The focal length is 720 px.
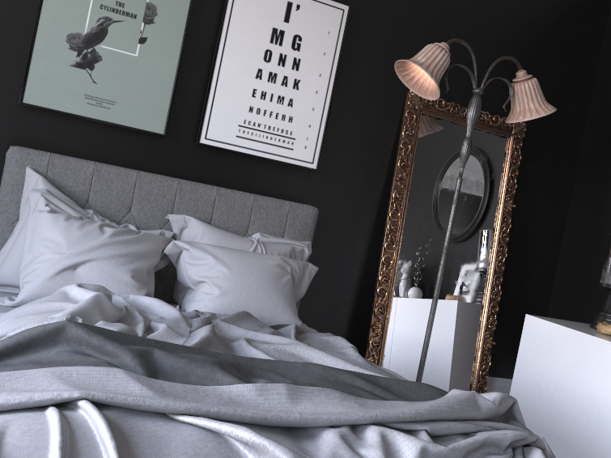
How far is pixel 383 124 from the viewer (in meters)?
4.73

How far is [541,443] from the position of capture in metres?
2.26

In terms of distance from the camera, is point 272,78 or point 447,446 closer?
point 447,446

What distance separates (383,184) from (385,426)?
2.72 metres

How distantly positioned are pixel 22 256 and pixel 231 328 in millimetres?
1165

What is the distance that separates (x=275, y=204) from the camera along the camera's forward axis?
14.3 feet

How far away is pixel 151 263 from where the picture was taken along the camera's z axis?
12.0ft

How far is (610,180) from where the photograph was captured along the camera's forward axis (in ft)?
16.5

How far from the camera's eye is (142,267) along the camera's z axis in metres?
3.56

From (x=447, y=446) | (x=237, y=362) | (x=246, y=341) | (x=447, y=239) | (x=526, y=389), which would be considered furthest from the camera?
(x=526, y=389)

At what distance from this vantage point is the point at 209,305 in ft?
11.8

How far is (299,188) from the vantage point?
15.0 ft

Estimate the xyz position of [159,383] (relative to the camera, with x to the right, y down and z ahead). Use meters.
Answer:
(-0.41, 0.44, 2.07)

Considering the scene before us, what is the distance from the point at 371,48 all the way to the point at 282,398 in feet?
9.93

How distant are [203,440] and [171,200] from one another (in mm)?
2411

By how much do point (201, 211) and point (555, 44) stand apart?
2913mm

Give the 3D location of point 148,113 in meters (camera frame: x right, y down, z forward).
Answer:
(-0.89, -0.66, 4.13)

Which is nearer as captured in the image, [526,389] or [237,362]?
[237,362]

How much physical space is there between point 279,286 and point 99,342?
172 centimetres

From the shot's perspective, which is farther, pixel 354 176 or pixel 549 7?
pixel 549 7

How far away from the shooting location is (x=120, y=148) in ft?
13.6

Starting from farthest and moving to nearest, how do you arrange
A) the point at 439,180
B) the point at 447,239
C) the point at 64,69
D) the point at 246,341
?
the point at 439,180 → the point at 447,239 → the point at 64,69 → the point at 246,341

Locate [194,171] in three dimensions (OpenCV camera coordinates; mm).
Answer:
(-660, -341, 4307)
